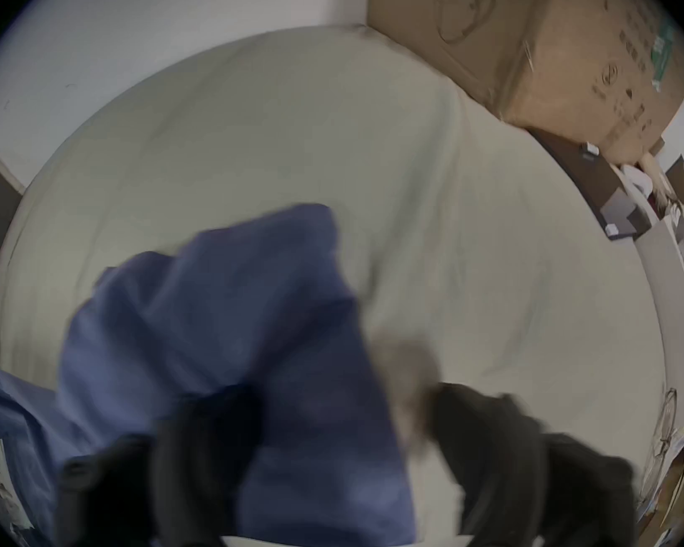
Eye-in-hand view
Prompt: distance from camera to pixel 292,126? No need to be exact. Reply in plain English.
Response: Roughly 15 centimetres from the viewpoint.

Prompt: How distant is pixel 498,176 from pixel 292,126? No need to be exact. Reply in plain English.
Response: Around 15 centimetres, point to point.

Prompt: Relative to the camera, is pixel 498,176 nearer than pixel 481,298? Yes or no?
Response: no

Prompt: From the camera, how far is pixel 352,212? No need to be exact. Reply in plain English.
Response: I'd estimate 12 centimetres.

Prompt: Say the depth of pixel 413,138. No need to be exact. Reply in plain English.
Response: Depth: 15 centimetres.

Prompt: how far is pixel 435,197 from pixel 383,211 in real life
No need to be exact. Reply in plain English.
Response: I get 3 centimetres.

Prompt: Please tell me the depth of pixel 435,197 as seen from the camera. No need to be exact. Reply in plain English.
Response: It's 12 centimetres away.

Prompt: How much distance lies between pixel 481,298 and pixel 352,212, point to point? No need to be exact. Reply in plain English.
Response: Around 8 centimetres.

